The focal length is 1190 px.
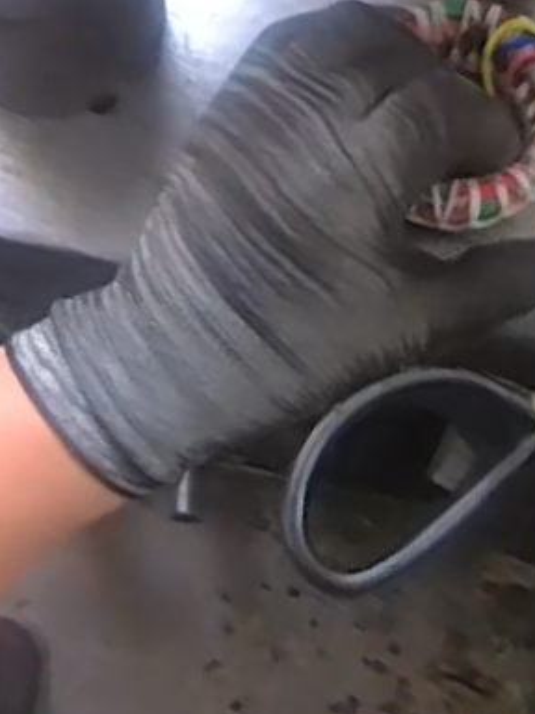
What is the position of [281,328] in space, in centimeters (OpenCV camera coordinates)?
(0.4, -0.8, 33.1)

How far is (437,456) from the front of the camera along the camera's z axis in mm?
789

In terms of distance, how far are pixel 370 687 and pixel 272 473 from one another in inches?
6.15

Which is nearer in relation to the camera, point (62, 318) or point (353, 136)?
point (353, 136)

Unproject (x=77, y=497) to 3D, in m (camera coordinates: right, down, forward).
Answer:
(-0.054, 0.040, 0.348)

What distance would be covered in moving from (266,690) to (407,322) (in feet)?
1.705

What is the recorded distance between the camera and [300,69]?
0.336 metres

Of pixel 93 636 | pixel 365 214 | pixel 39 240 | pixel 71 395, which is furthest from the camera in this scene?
pixel 93 636

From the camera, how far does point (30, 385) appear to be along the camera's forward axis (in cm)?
34.6

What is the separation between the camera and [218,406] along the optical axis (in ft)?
1.133

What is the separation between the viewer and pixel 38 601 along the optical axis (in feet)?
2.614

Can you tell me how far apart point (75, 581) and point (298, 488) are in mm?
501

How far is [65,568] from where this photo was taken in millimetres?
793

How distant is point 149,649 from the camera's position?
2.584 feet

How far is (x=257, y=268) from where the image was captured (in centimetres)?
32.5

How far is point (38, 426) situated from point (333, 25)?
0.145 m

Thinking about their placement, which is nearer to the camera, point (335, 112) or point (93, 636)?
point (335, 112)

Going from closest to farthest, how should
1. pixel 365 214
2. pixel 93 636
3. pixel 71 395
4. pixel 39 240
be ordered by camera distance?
1. pixel 365 214
2. pixel 71 395
3. pixel 39 240
4. pixel 93 636

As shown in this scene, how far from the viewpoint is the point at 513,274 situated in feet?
1.150

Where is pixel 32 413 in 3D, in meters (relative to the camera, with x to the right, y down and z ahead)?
(-0.066, 0.016, 0.343)

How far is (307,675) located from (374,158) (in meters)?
0.560

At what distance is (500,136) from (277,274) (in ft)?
0.263

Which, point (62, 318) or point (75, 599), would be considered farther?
point (75, 599)
